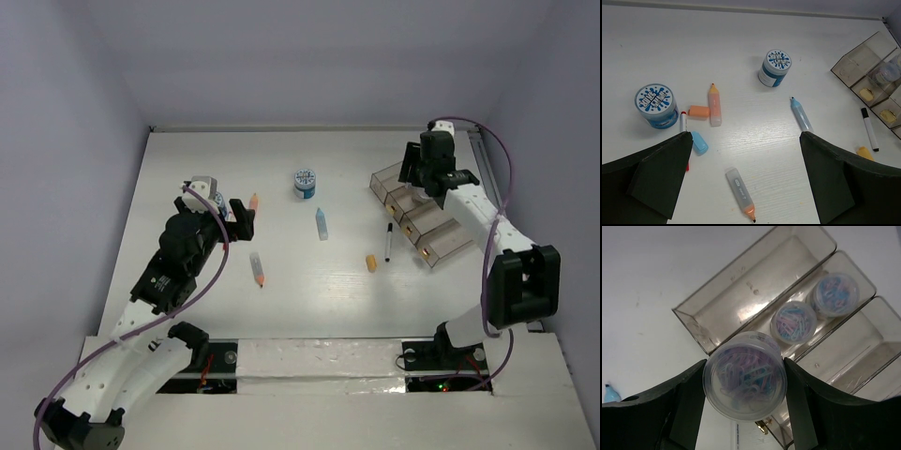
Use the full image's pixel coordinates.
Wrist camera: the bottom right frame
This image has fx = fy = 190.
The z-distance from the camera to the spot at <673, 428> is 0.082 meters.
Of the tray near <756, 287> and the jar near <744, 373>, the one in front from the camera's view is the jar.
The camera is separated from the spot at <827, 362> by 0.295 meters.
Measured from the camera, the spot at <825, 373> is 0.295 meters away.
The depth at the spot at <649, 315> is 0.309 meters.
